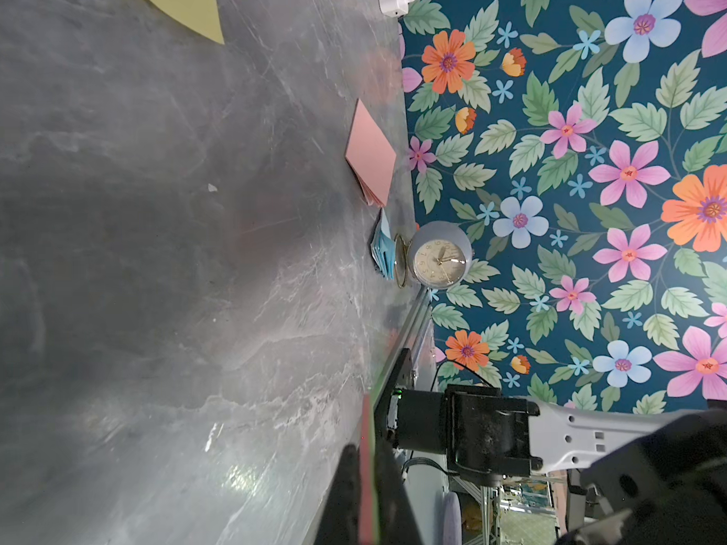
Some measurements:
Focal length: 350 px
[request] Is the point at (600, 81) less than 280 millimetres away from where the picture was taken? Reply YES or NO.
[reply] NO.
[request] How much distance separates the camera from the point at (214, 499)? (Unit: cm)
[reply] ~17.3 centimetres.
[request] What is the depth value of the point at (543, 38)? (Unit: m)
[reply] ~0.513 metres.
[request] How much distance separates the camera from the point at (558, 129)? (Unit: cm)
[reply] ~54.6 centimetres.
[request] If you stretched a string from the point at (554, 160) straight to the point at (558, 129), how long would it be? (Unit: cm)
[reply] ~4.4 centimetres.
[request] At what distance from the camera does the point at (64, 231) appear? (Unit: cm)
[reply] ~11.5 centimetres.
